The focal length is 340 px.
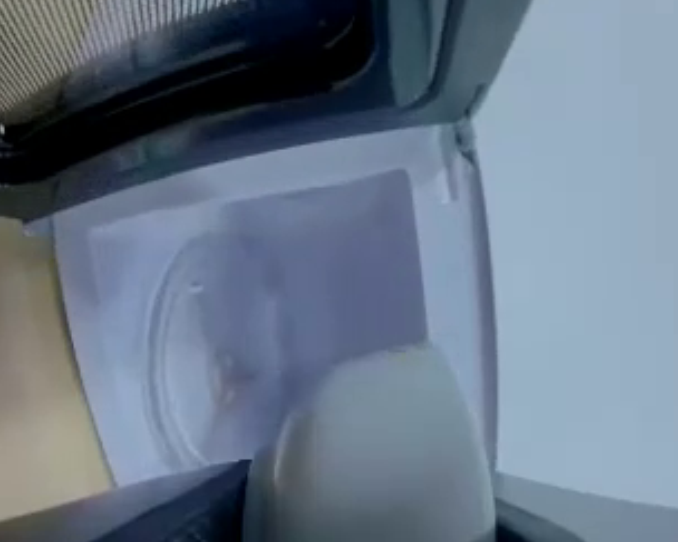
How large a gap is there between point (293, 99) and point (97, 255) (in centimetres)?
14.4

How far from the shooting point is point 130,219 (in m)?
0.173

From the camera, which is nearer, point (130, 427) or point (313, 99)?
point (313, 99)

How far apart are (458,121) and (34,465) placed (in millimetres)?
264

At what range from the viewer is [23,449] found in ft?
0.392

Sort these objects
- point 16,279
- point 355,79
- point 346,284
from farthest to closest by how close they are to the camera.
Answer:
point 346,284
point 16,279
point 355,79

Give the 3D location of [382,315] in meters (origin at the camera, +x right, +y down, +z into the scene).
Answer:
(0.054, 0.055, 0.411)

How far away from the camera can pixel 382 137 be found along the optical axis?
132 millimetres

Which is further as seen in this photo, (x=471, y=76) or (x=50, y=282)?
(x=50, y=282)

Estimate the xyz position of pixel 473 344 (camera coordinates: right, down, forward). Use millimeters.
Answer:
(59, 32, 140)

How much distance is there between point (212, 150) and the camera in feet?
0.389

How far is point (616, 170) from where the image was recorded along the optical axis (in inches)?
23.58

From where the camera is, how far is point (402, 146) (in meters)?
0.132

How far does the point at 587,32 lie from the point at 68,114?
0.952m

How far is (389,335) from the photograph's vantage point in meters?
0.409

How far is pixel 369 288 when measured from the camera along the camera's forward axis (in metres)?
0.412

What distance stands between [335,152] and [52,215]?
15.2 centimetres

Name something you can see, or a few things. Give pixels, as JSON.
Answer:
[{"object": "bowl", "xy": [373, 516]}]
